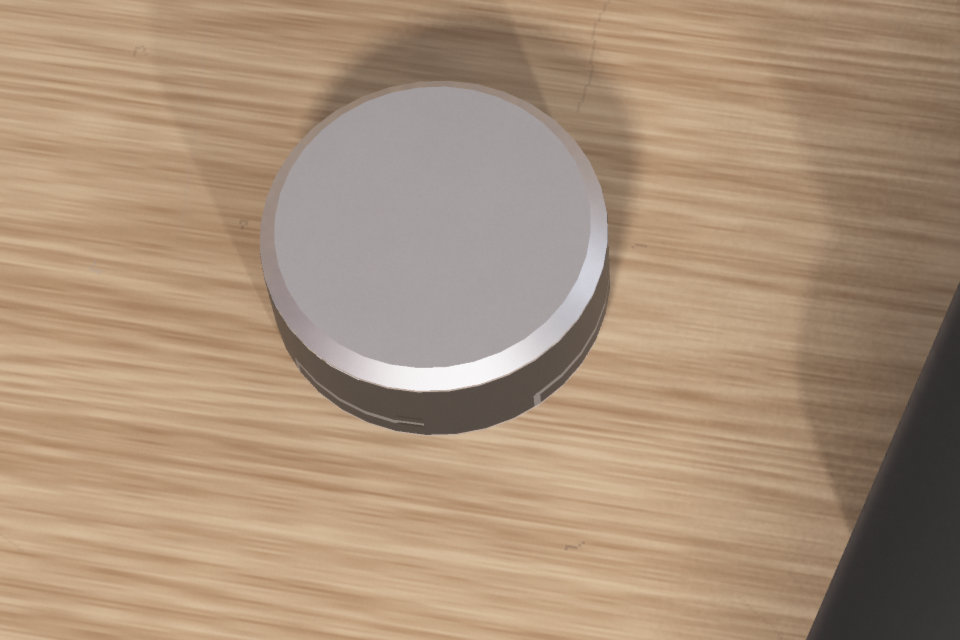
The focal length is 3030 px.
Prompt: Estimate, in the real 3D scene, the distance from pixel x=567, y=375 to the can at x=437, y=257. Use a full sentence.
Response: The can at x=437, y=257 lies at a distance from pixel x=567, y=375 of about 4.5 centimetres.

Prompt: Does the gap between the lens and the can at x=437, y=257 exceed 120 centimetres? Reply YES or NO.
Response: NO

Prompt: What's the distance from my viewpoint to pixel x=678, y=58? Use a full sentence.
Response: Pixel x=678, y=58 appears at a camera distance of 79.1 centimetres.

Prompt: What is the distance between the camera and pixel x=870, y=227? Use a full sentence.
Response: The depth at pixel x=870, y=227 is 76.7 centimetres.

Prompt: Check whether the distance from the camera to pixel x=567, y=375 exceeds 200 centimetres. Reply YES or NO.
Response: NO

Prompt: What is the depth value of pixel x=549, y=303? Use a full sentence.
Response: The camera is separated from pixel x=549, y=303 by 72.3 centimetres.

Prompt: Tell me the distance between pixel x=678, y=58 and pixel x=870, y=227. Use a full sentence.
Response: Taking depth into account, pixel x=678, y=58 and pixel x=870, y=227 are 6.9 centimetres apart.

